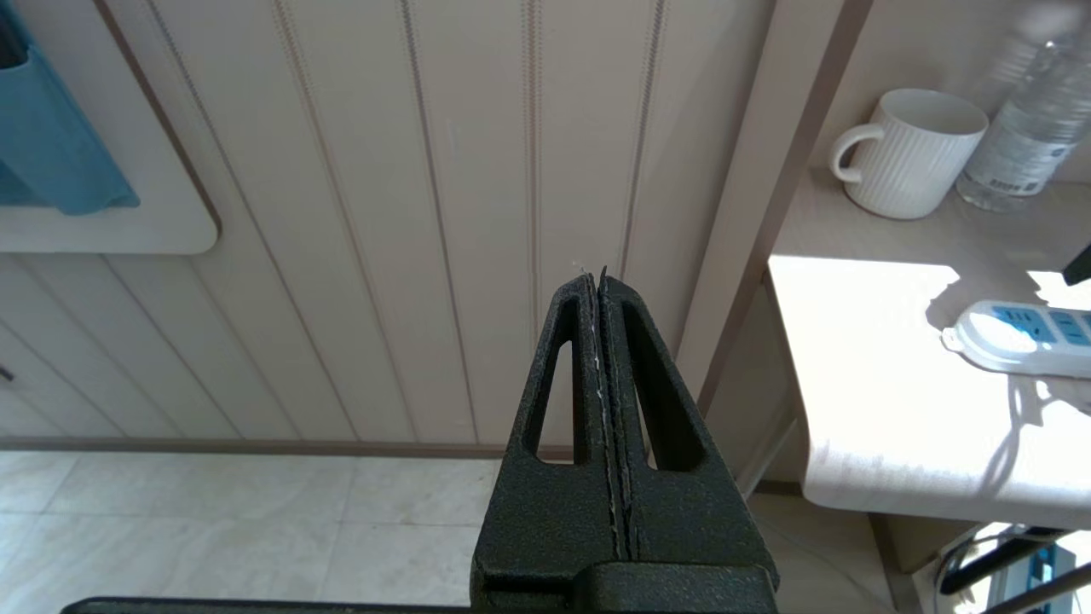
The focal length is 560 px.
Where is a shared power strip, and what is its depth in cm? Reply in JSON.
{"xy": [1017, 338], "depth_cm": 40.3}
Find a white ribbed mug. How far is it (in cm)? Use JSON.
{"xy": [918, 139], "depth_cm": 48.1}
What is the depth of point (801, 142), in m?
0.407
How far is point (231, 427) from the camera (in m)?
1.086
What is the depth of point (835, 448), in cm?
38.0
